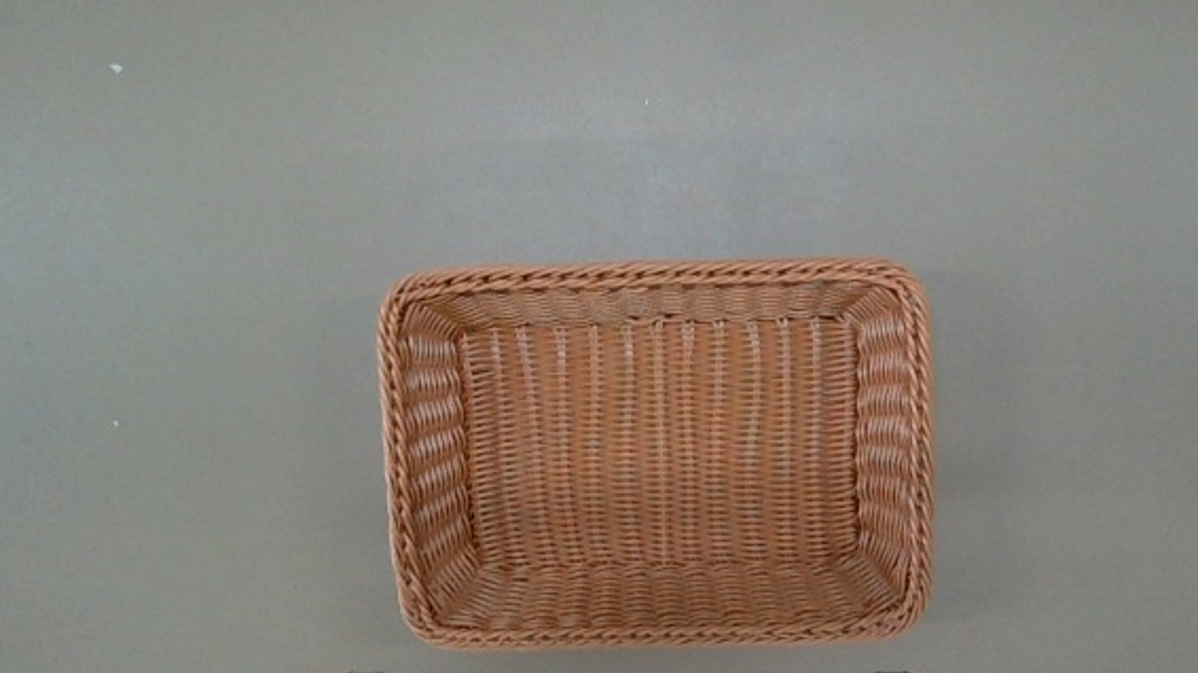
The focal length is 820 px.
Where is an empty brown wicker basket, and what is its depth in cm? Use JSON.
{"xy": [659, 276], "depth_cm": 50.6}
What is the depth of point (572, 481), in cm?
57.5
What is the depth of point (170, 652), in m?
0.596
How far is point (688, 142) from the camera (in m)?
0.558
